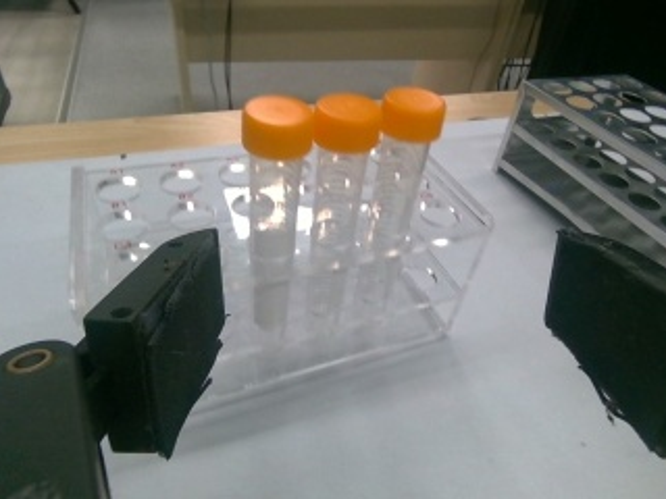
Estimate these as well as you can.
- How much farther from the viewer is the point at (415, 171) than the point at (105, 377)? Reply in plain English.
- The point at (415, 171) is farther from the camera than the point at (105, 377) by 9.2 cm.
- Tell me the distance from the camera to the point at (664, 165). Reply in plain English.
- The camera is separated from the point at (664, 165) by 23.4 cm.
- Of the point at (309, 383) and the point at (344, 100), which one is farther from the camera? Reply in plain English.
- Of the point at (344, 100) and the point at (309, 383), the camera is farther from the point at (309, 383).
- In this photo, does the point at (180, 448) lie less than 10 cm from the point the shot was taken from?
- No.
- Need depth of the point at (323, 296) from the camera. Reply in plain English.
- The distance between the lens and the point at (323, 296) is 18.1 cm.
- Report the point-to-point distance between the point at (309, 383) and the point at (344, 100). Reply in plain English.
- The segment joining the point at (309, 383) and the point at (344, 100) has a length of 12.3 cm.
